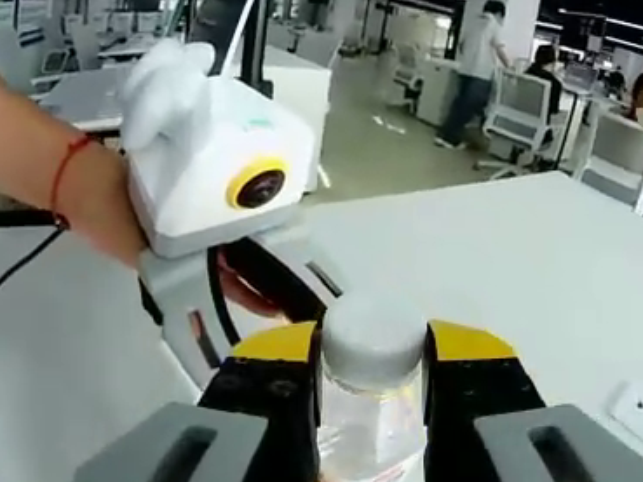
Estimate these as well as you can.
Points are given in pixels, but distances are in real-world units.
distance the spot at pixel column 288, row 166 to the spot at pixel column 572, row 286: 0.448 m
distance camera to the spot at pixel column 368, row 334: 0.106 m
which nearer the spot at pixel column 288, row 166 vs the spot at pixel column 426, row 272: the spot at pixel column 288, row 166
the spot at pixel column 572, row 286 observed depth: 0.410 m
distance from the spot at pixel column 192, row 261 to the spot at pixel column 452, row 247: 0.397 m
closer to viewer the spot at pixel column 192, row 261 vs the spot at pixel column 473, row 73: the spot at pixel column 192, row 261
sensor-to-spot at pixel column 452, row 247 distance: 0.476 m
